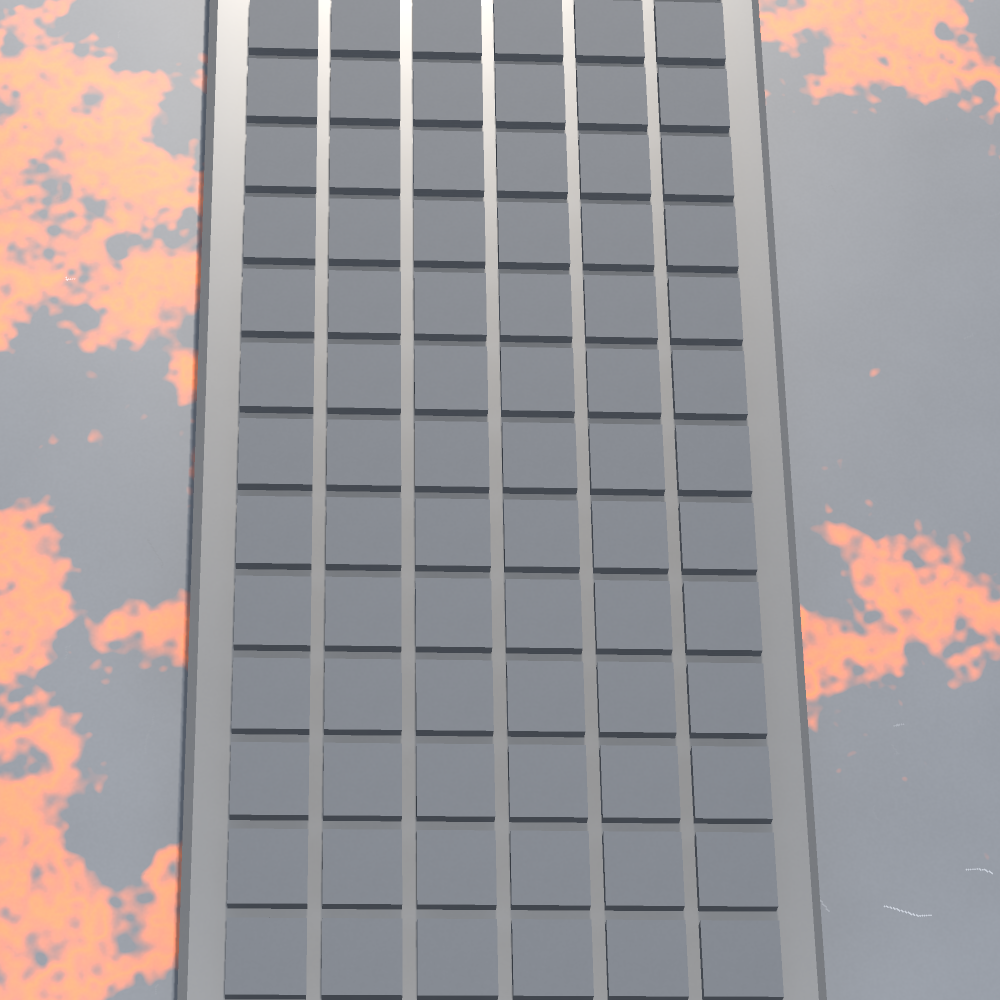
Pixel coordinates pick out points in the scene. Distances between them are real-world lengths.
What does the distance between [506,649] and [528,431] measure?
5.2cm

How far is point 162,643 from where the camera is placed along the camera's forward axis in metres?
0.665

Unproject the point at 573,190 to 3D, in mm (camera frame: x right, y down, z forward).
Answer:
(17, -71, 708)

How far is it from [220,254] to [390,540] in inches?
3.23

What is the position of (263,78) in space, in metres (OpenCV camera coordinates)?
(-0.054, -0.097, 0.714)

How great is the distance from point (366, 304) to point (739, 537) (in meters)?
0.098

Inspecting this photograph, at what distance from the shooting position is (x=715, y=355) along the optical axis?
2.254ft

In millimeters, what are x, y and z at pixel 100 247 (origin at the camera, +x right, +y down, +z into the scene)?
(-91, -58, 710)

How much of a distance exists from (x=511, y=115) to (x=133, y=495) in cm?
12.5

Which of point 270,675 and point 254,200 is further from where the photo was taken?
point 254,200

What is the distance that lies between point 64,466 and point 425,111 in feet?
0.384

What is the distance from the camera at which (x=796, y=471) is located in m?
0.694

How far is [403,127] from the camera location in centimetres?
71.4

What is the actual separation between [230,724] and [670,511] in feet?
0.350

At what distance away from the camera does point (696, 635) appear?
655 millimetres

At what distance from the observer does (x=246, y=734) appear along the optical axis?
0.641 m

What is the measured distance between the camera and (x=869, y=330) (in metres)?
0.712

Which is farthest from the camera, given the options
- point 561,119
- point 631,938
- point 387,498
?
point 561,119

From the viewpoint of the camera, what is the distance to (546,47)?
0.723 m

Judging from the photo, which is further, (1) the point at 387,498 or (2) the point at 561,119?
(2) the point at 561,119

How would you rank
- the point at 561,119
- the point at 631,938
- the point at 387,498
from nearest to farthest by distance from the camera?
the point at 631,938, the point at 387,498, the point at 561,119

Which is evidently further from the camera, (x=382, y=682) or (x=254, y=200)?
(x=254, y=200)

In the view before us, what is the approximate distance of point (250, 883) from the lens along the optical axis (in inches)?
24.52
